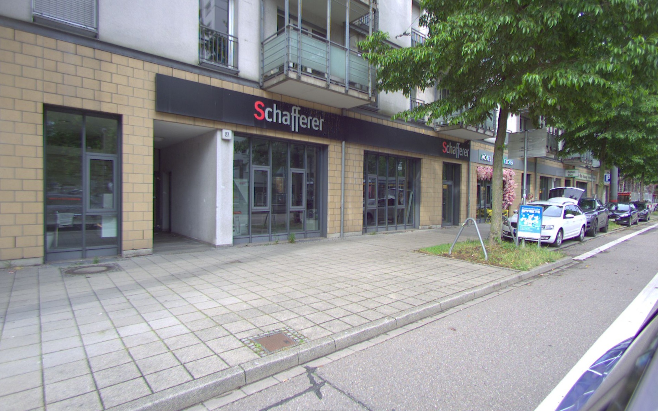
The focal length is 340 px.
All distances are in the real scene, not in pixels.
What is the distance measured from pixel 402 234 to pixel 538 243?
14.0 feet

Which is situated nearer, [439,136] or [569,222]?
[569,222]

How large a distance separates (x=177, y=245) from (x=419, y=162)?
10.2m

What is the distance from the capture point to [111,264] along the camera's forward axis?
21.5 feet

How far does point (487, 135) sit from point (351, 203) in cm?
860

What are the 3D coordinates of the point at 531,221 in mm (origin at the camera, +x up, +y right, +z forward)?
(-539, 5825, 9588)

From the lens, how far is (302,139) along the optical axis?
10.4 meters

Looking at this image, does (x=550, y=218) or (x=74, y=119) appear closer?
(x=74, y=119)

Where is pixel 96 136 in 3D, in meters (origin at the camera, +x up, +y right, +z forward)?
(1.88, -6.85, 10.21)

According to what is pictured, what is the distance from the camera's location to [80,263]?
6.69 m

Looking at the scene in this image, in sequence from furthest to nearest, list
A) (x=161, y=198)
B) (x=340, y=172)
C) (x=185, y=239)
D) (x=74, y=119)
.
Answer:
(x=161, y=198) → (x=340, y=172) → (x=185, y=239) → (x=74, y=119)

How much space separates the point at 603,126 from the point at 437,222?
11295 mm

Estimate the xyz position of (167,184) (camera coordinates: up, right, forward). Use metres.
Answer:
(0.61, -5.83, 12.60)

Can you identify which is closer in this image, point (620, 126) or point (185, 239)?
point (185, 239)

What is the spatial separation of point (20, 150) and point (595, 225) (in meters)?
19.1

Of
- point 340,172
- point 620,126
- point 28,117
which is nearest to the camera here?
point 28,117

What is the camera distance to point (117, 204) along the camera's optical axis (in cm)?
756

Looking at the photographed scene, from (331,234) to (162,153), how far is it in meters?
6.83

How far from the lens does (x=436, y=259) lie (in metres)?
7.90

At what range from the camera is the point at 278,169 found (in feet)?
65.0

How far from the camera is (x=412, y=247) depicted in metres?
9.55

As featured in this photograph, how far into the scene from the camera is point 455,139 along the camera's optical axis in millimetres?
16210

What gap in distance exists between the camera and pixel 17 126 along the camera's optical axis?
6.18m
